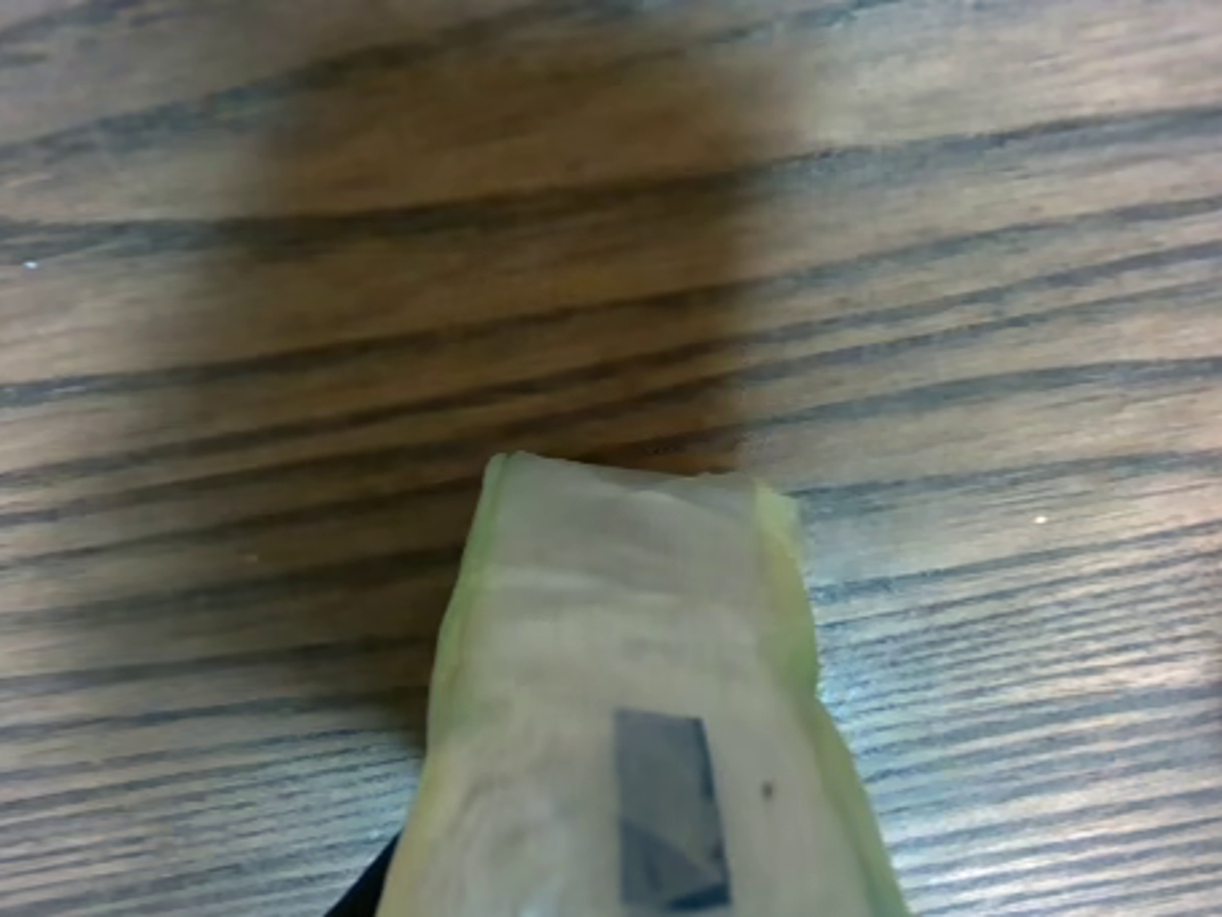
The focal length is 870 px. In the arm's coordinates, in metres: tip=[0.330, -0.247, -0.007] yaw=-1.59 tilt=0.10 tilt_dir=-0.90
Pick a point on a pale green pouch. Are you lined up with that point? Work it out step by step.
Pale green pouch: at (644, 829)
Where the gripper would land: (592, 782)
Offset right in the picture ≈ 0.001 m
Offset up in the picture ≈ 0.025 m (measured parallel to the ground, though from here the point appears below the landing spot)
Picture right, in the arm's axes = (cos(yaw), sin(yaw)) = (cos(-1.59), sin(-1.59)) = (-0.019, -1.000)
Picture up, in the arm's axes = (-sin(yaw), cos(yaw)) = (1.000, -0.019)
Move = offset right × picture right + offset up × picture up = 0.001 × (-0.019, -1.000) + 0.025 × (1.000, -0.019) = (0.025, -0.001) m
New position = tip + move = (0.330, -0.247) + (0.025, -0.001) = (0.355, -0.248) m
Distance to move = √(0.025² + (-0.001)²) = 0.025 m
Lined up (within 0.02 m)? 0.025 ≥ 0.02, so no
